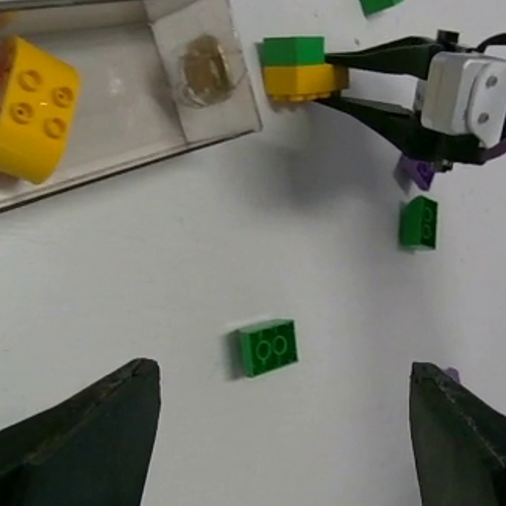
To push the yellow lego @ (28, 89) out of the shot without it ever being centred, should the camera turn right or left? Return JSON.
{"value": "right"}
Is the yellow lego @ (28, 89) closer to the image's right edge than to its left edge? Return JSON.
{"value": "no"}
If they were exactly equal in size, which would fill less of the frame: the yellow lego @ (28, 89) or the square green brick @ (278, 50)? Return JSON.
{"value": "the square green brick"}
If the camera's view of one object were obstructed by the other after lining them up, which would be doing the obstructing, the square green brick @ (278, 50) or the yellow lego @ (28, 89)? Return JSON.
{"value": "the yellow lego"}
